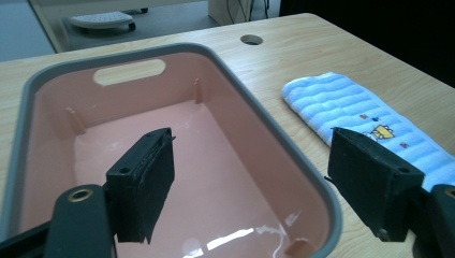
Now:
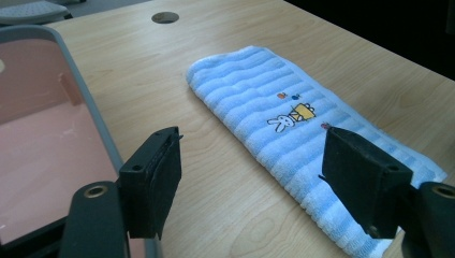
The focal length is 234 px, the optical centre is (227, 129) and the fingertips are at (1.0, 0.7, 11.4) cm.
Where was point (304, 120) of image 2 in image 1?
[384, 139]
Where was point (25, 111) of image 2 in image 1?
[162, 103]
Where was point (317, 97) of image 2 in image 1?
[394, 121]
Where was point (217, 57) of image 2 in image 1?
[308, 79]
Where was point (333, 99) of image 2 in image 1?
[408, 124]
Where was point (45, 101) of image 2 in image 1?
[177, 98]
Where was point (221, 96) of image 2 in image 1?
[316, 111]
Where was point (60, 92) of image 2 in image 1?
[190, 93]
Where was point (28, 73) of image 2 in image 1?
[176, 75]
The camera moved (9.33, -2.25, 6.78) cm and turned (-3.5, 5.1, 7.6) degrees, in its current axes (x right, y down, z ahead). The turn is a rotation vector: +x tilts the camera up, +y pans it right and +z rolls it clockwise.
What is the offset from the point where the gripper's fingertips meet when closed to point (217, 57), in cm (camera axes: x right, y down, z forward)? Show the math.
Match in image 1: (308, 79)
Lens distortion: small
With the camera's turn undone = (308, 79) rotated by (3.5, -5.1, -7.6) degrees = (278, 56)
Parallax in x = 278 - 217 = 61 px
Pixels from centre = 278 - 227 = 51 px
Depth = (focal length * move right - pixels from centre * move ahead) / parallax = (234 * 9.33 - 51 * 6.78) / 61 = (2183.22 - 345.78) / 61 = 1837.44 / 61 = 30.1 cm
Right of the camera = (x - centre x) * depth / focal length = (217 - 227) * 30.1 / 234 = -1.3 cm
Down from the camera = (y - centre y) * depth / focal length = (57 - 129) * 30.1 / 234 = -9.3 cm
Offset = (right, down, depth) - fingertips = (-1.3, -9.3, 30.1) - (1.0, 0.7, 11.4) = (-2.3, -10.0, 18.7) cm
If I closed now, would that point be between the fingertips? no
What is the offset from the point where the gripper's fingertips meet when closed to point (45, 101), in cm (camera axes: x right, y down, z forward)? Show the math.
Match in image 1: (177, 98)
Lens distortion: small
With the camera's turn undone = (177, 98) rotated by (3.5, -5.1, -7.6) degrees = (149, 91)
Parallax in x = 149 - 45 = 104 px
Pixels from centre = 149 - 227 = -78 px
Depth = (focal length * move right - pixels from centre * move ahead) / parallax = (234 * 9.33 - (-78) * 6.78) / 104 = (2183.22 - (-528.84)) / 104 = 2712.06 / 104 = 26.1 cm
Right of the camera ≈ -20.6 cm
Down from the camera ≈ -3.1 cm
Offset = (right, down, depth) - fingertips = (-20.6, -3.1, 26.1) - (1.0, 0.7, 11.4) = (-21.6, -3.8, 14.7) cm
If I closed now, would that point be between the fingertips? no
